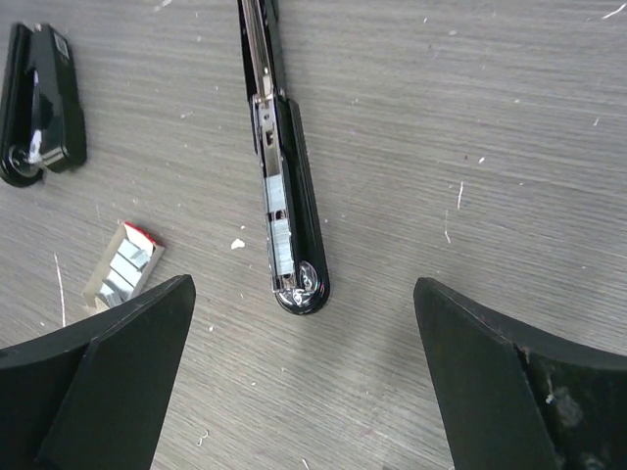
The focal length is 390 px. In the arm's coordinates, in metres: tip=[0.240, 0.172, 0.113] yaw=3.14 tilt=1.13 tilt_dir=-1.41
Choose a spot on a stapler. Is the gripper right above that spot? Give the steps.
Stapler: at (42, 119)
Going straight down, the gripper lands at: (358, 302)
Error right in the image: about -0.266 m
Error up in the image: about 0.161 m
Image right, in the arm's axes = (cos(yaw), sin(yaw)) = (cos(3.14), sin(3.14)) = (-1.000, 0.002)
Image up, in the arm's axes = (-sin(yaw), cos(yaw)) = (-0.002, -1.000)
Move = error right * image right + error up * image up = -0.266 * (-1.000, 0.002) + 0.161 * (-0.002, -1.000) = (0.266, -0.162) m
New position = tip + move = (0.240, 0.172) + (0.266, -0.162) = (0.506, 0.010) m
Distance to move = sqrt(0.266^2 + (-0.162)^2) = 0.311 m
Lined up (within 0.02 m)? 0.311 >= 0.02, so no
